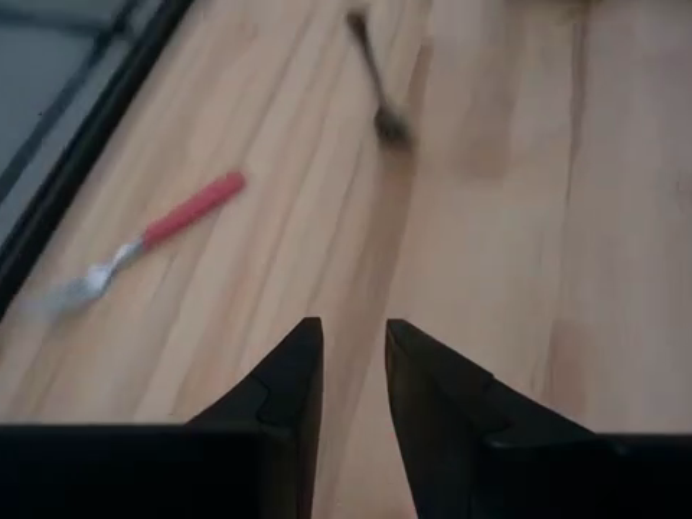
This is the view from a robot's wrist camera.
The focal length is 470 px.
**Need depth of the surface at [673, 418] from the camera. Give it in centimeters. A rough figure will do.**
29 centimetres.

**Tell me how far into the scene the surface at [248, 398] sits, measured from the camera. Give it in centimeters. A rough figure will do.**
7 centimetres.

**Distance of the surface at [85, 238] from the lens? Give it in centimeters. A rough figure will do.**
36 centimetres.

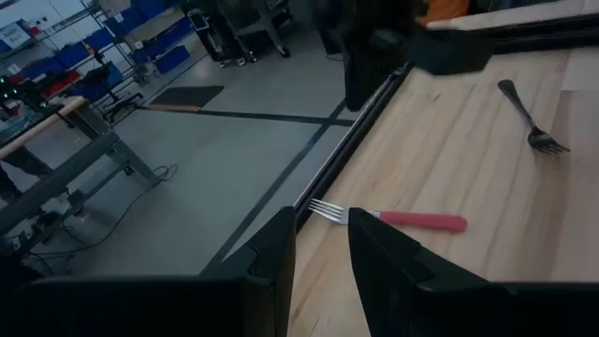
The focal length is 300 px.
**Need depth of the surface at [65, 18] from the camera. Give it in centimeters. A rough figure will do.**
415 centimetres.

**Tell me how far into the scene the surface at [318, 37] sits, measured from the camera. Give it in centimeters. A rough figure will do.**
358 centimetres.

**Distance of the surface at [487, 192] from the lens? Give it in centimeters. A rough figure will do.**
36 centimetres.

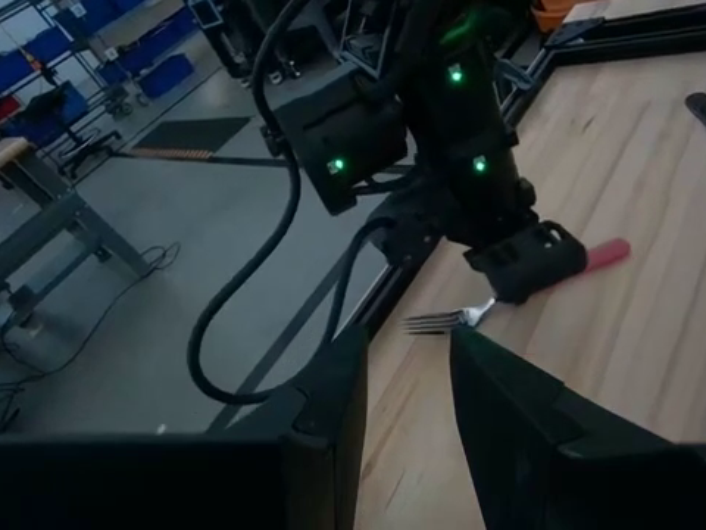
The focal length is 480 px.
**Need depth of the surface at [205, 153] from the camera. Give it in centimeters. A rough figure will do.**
350 centimetres.

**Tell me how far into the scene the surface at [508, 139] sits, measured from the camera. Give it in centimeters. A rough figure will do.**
30 centimetres.

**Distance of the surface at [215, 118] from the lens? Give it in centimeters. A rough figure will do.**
398 centimetres.

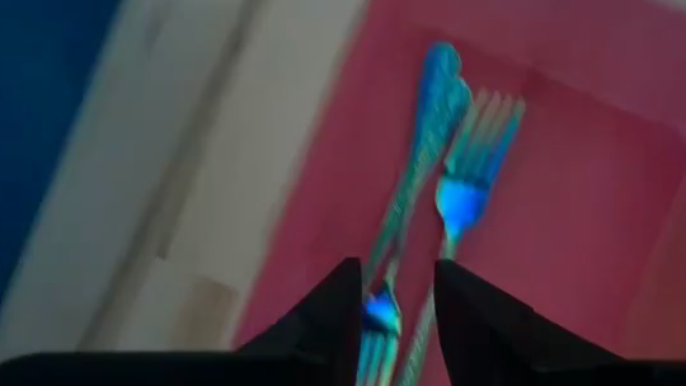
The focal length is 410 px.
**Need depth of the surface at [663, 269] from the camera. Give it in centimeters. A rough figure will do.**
21 centimetres.

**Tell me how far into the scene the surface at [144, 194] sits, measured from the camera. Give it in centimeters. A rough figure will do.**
22 centimetres.

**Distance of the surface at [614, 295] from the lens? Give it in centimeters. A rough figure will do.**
21 centimetres.

